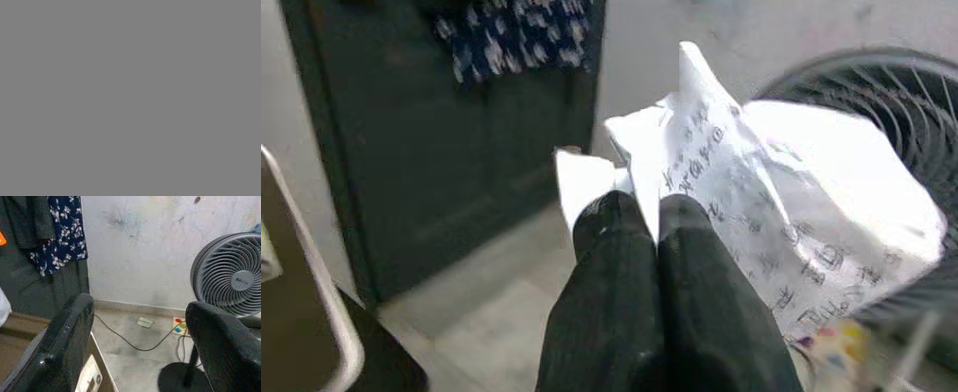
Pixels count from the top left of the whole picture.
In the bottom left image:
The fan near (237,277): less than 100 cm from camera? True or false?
true
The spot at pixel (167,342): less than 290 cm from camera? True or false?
true
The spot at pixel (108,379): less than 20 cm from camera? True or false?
false
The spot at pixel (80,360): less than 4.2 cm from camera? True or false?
false
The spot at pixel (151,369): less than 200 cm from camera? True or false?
true
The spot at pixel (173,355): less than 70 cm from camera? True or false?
false
